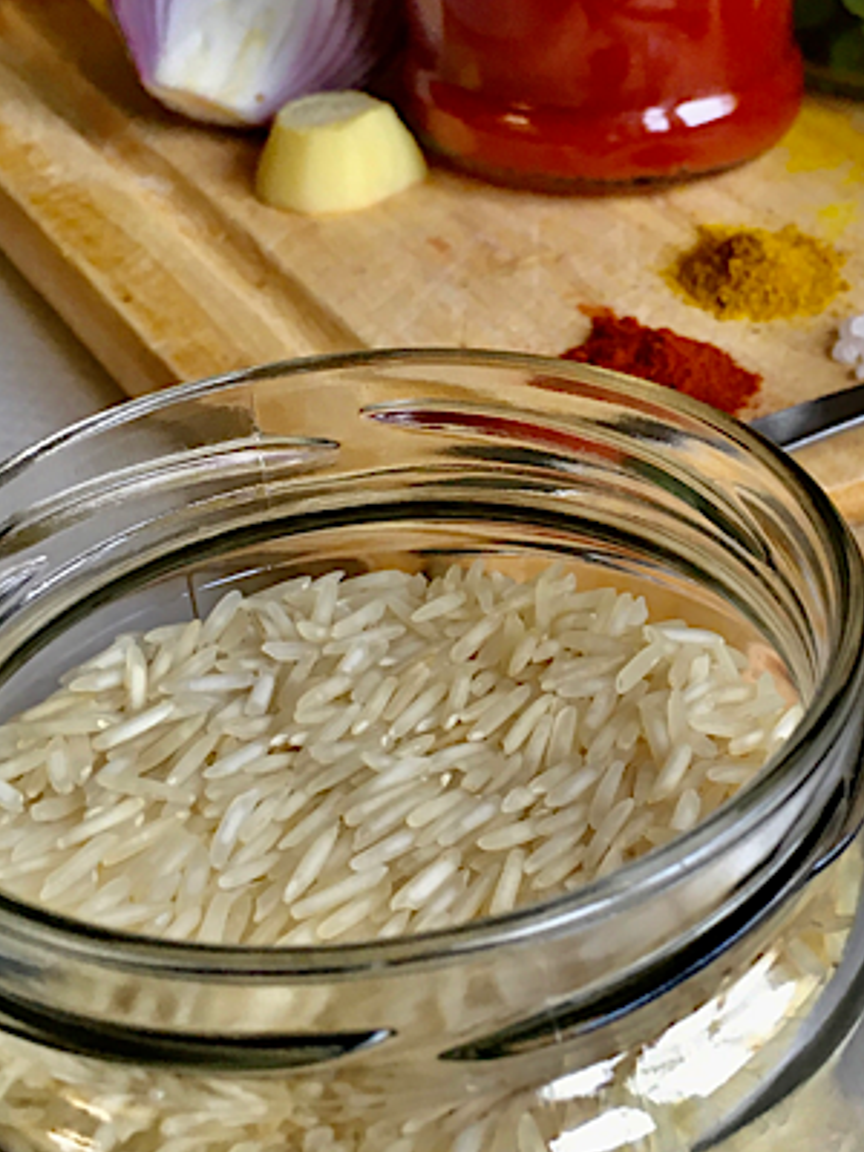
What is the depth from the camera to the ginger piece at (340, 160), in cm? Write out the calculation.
Opposite edges: (257, 164), (425, 164)
True size parallel to the image plane ~ 2.7 cm
Size in pixels = 425 - 257 = 168 px
Focal length ~ 1930 px
Distance = focal length * true size / size in pixels = 1930 * 2.7 / 168 = 31.0 cm
